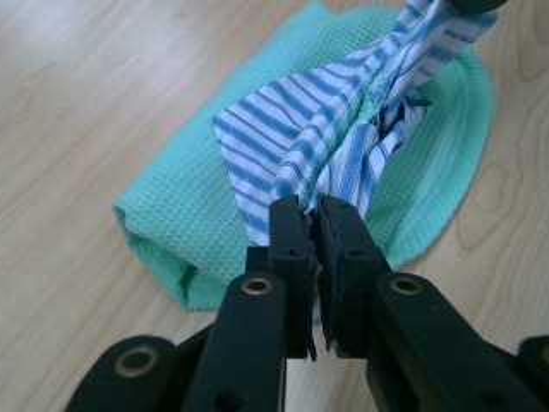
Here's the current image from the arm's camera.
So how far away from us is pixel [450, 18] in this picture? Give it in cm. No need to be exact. Depth: 13 cm.
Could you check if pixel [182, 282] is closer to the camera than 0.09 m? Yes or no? no
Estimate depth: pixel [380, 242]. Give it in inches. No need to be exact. Close to 6 in.
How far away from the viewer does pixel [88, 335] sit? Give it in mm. 160 mm or so.
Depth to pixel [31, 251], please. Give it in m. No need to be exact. About 0.19 m.
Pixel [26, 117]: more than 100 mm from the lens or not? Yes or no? yes
